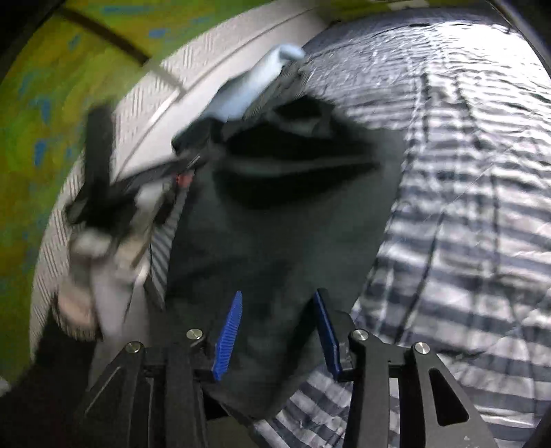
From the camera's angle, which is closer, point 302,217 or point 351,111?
point 302,217

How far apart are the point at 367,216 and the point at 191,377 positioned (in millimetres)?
150

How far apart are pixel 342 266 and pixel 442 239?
7.7cm

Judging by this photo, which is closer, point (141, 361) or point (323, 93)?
point (141, 361)

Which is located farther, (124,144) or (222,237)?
(124,144)

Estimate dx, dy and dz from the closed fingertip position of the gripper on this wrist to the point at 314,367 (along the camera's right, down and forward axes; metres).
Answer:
(0.026, 0.057, 0.003)

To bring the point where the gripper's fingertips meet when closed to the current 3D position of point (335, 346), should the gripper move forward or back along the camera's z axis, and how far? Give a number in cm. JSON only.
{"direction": "back", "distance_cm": 5.6}

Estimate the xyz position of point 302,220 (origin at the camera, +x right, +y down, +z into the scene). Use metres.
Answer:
(0.021, -0.013, 0.170)

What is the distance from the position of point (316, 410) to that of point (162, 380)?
11.4 cm

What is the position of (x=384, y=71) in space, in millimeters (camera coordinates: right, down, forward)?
(187, -285, 248)

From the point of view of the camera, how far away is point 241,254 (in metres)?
0.189

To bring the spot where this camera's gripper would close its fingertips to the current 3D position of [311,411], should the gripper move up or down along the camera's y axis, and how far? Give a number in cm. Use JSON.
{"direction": "down", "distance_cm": 9.1}

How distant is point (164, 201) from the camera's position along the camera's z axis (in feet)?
1.948

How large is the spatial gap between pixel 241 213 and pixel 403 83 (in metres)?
0.293

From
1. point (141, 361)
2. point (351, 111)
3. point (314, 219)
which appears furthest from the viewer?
point (351, 111)

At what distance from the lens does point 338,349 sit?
0.233ft

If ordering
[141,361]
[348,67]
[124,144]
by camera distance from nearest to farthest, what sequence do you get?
1. [141,361]
2. [348,67]
3. [124,144]

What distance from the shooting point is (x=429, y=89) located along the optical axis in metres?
0.170

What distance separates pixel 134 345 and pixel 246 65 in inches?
41.95

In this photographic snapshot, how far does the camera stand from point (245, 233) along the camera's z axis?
0.195 metres

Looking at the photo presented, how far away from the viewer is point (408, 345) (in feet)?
0.332

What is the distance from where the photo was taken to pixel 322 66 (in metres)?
0.429

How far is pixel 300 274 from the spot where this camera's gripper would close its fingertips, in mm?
29

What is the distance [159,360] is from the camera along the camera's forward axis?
6.3cm

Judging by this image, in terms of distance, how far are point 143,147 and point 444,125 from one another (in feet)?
2.602

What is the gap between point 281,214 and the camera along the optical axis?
18.4cm

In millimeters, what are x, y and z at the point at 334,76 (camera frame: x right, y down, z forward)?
(125, -340, 348)
